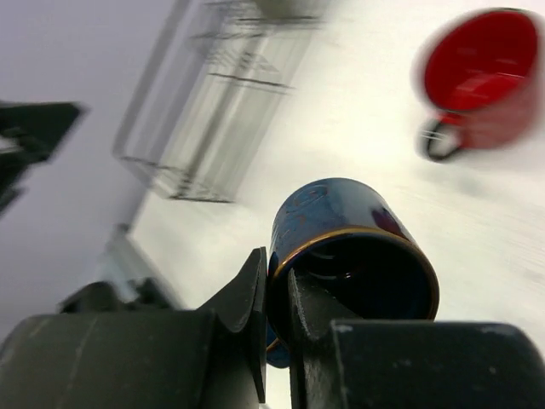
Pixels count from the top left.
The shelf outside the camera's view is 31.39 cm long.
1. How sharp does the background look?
Blurry, as if from motion.
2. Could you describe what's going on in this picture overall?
A dark gripper at the bottom of the view is at a shiny dark blue mug with a brownish rim, above a white surface. A red mug lies toward the upper right, and a wire rack stands toward the upper left. The view is tilted, and dark blurry objects show at the left edge.
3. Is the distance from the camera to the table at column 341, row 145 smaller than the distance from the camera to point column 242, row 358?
nope
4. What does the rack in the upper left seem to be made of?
Metal wire.
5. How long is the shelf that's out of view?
The shelf is 31.39 cm long.
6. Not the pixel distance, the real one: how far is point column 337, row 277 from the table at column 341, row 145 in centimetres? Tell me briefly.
Estimated: 29.2 centimetres.
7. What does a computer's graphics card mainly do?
It mainly processes and renders images so they can be shown on a display.
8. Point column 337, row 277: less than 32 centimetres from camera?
yep
